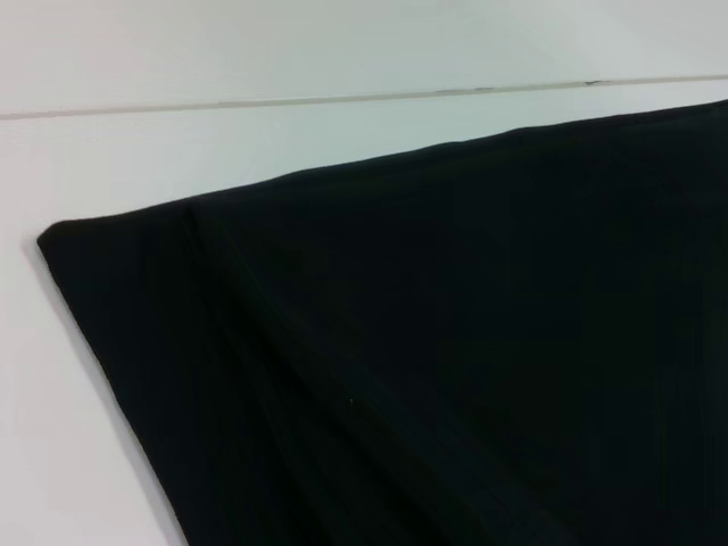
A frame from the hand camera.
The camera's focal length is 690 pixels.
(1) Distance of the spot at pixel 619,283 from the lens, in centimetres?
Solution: The camera is 34.3 cm from the spot at pixel 619,283.
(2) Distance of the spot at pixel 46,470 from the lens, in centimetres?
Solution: The camera is 20.3 cm from the spot at pixel 46,470.
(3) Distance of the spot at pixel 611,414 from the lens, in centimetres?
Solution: The camera is 28.5 cm from the spot at pixel 611,414.
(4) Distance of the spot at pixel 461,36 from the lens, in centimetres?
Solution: The camera is 47.1 cm from the spot at pixel 461,36.
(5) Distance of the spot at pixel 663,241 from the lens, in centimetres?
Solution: The camera is 37.9 cm from the spot at pixel 663,241.
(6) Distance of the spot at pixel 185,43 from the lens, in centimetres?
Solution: The camera is 36.4 cm from the spot at pixel 185,43.
